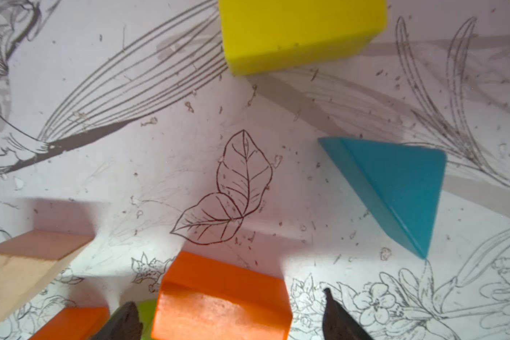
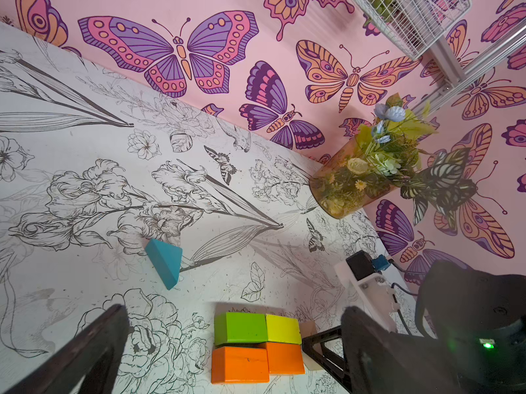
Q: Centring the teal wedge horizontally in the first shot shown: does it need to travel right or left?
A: left
